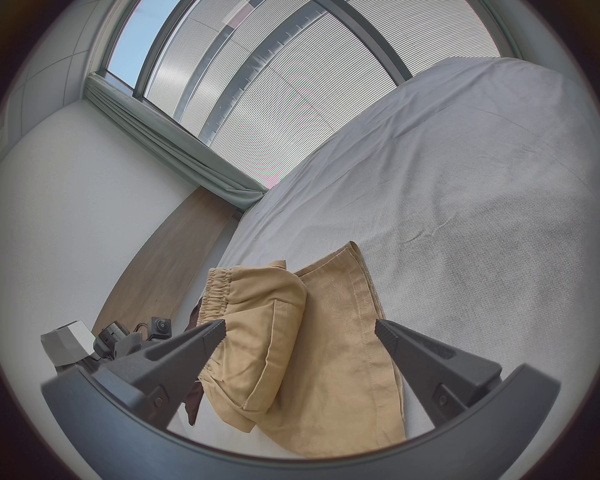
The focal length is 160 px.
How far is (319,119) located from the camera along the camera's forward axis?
95.0cm

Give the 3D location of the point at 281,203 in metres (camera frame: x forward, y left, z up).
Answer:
(0.717, 0.078, 0.167)

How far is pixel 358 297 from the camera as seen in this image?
0.190m

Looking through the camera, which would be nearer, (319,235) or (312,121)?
(319,235)

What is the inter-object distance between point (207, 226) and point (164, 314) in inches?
27.56

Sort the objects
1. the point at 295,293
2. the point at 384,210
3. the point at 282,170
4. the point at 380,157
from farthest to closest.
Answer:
1. the point at 282,170
2. the point at 380,157
3. the point at 384,210
4. the point at 295,293

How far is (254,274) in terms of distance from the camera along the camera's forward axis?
0.644 ft

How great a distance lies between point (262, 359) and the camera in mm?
141

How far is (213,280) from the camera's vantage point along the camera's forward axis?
184 millimetres

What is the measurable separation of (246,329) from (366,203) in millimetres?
281

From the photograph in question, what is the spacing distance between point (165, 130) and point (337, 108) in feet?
4.246

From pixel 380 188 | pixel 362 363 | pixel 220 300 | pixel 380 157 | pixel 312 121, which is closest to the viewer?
pixel 362 363

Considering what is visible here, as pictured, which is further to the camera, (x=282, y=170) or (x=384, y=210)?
(x=282, y=170)

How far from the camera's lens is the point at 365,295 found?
0.604 feet

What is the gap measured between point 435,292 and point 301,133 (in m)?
1.218

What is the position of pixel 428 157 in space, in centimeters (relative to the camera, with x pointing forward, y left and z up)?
(22.2, -23.3, 14.9)

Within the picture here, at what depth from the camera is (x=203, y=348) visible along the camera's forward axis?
0.063 meters

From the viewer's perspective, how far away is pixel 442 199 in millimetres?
169

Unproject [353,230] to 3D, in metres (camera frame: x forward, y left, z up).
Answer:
(0.275, -0.095, 0.018)

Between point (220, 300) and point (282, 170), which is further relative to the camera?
point (282, 170)

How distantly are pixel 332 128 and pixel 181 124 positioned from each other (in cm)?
122.3

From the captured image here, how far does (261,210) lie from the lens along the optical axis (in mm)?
978

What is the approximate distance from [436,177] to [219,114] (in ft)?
4.544
